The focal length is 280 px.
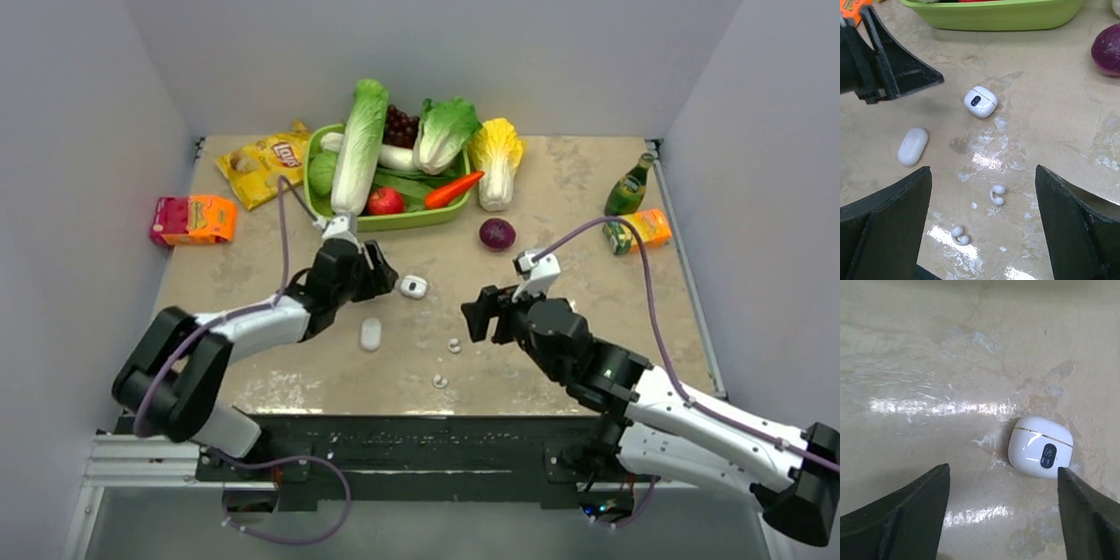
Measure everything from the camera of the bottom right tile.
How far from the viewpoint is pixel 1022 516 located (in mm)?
218

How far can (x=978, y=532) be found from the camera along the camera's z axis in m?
0.204

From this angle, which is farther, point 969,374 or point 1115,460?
point 1115,460

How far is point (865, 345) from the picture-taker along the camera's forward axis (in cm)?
18.3

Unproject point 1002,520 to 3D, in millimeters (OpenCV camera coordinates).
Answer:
(17, 78, 212)

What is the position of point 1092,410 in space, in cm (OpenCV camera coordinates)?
(10.5, -0.9, 25.0)

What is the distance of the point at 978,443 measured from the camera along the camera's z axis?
0.681ft

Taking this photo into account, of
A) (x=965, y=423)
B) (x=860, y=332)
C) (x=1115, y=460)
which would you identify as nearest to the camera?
(x=860, y=332)

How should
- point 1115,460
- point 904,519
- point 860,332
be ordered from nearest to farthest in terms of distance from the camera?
point 904,519
point 860,332
point 1115,460

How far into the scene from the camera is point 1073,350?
0.245 metres

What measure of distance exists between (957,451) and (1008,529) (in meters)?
0.074

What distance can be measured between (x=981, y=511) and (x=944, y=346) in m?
0.123

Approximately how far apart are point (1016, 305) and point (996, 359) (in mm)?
50

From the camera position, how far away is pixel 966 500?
20.2 cm

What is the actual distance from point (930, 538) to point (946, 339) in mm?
137

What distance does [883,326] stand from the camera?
7.38 inches

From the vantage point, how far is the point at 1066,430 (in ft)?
0.698

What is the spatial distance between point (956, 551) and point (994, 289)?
19.8 cm

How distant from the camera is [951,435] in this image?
0.657 feet

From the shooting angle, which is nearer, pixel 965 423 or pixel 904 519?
pixel 904 519

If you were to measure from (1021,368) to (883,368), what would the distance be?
0.337 feet

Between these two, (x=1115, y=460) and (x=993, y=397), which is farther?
(x=1115, y=460)

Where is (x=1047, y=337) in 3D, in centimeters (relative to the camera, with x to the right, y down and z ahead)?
(5.8, -7.1, 23.4)
